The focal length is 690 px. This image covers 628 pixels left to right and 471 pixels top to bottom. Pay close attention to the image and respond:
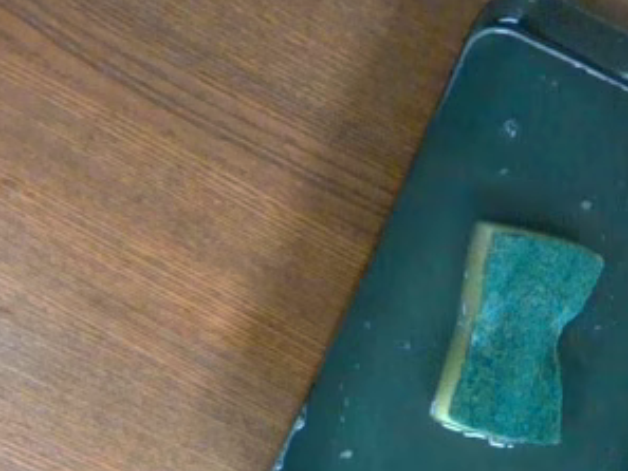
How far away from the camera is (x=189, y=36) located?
32.1 centimetres

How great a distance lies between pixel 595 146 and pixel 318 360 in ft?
0.541

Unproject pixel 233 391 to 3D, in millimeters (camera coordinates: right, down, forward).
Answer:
(-38, 74, 319)

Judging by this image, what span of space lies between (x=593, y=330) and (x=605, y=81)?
118mm

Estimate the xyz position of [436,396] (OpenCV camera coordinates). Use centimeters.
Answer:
(5.6, 7.5, 31.9)

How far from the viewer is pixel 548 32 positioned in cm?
32.8

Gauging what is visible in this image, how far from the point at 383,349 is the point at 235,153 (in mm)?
115

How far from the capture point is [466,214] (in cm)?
33.1

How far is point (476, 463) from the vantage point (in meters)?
0.329

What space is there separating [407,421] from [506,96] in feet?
0.525

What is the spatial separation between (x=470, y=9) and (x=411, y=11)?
2.8cm

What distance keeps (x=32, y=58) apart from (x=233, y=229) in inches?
4.76

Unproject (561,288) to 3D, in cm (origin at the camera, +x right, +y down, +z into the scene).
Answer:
(10.8, 2.4, 30.9)

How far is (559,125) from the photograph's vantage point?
336 millimetres

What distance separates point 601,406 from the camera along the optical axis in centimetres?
33.6

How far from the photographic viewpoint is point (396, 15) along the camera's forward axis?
0.333 metres

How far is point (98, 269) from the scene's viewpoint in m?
0.313

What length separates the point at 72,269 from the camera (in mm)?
312
